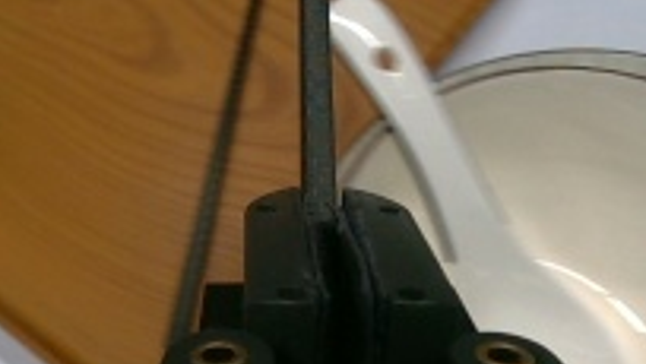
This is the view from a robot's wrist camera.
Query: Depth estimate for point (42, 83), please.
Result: 27 cm
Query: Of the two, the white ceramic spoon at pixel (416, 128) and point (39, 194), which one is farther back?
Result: point (39, 194)
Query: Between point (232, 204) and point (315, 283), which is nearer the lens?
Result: point (315, 283)
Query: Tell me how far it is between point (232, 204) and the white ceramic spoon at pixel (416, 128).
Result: 9 cm
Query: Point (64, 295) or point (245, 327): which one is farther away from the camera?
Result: point (64, 295)
